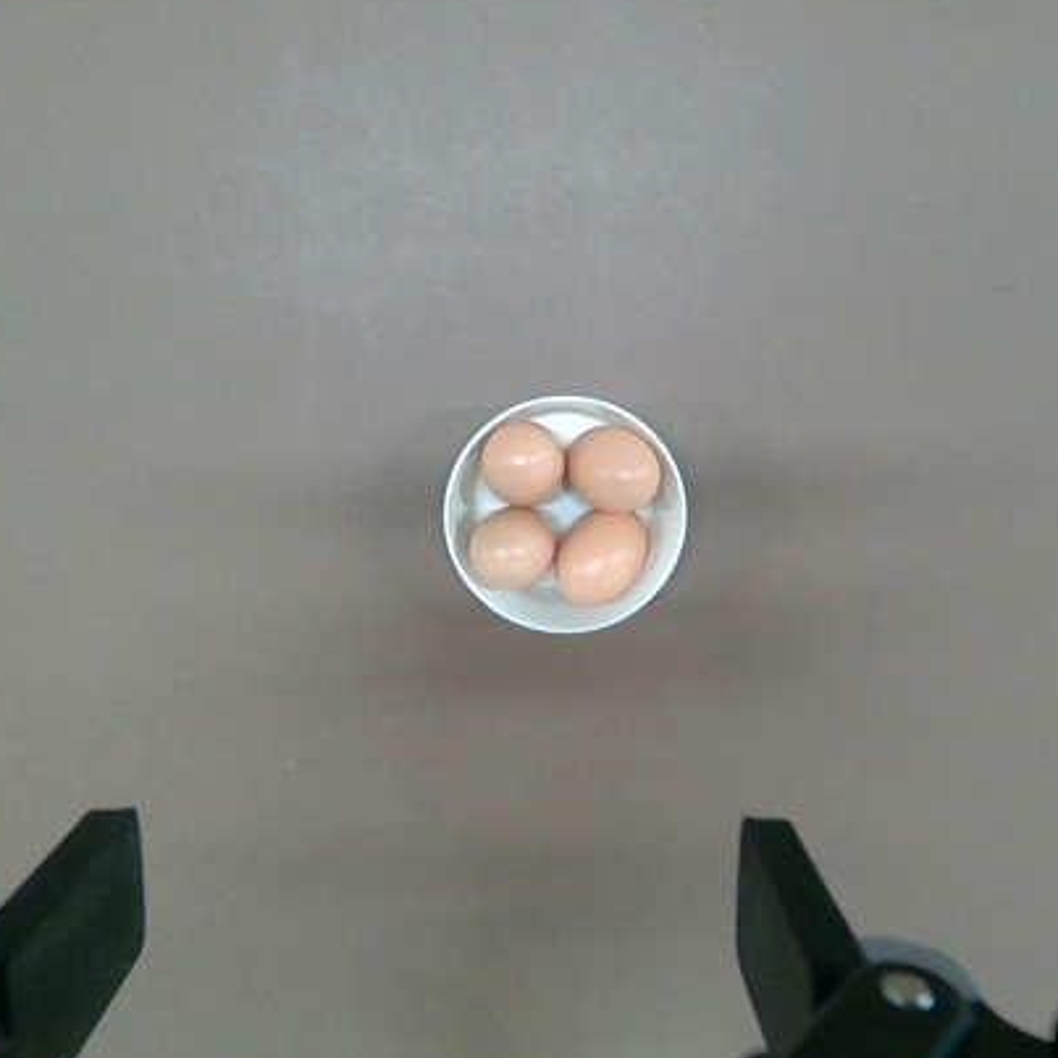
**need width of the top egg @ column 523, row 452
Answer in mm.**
roughly 40 mm

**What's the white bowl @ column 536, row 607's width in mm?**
121 mm

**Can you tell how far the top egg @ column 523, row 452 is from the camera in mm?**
Close to 492 mm.

